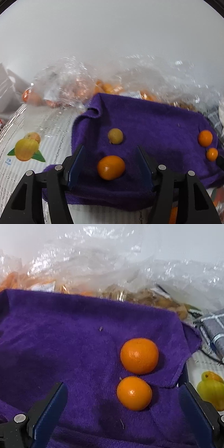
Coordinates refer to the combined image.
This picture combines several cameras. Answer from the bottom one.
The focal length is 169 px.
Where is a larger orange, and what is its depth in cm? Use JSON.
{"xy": [139, 356], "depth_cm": 17.3}
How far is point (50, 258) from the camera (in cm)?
29.3
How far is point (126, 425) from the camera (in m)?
0.14
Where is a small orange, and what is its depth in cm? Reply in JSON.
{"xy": [134, 393], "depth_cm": 14.3}
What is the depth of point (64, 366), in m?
0.19
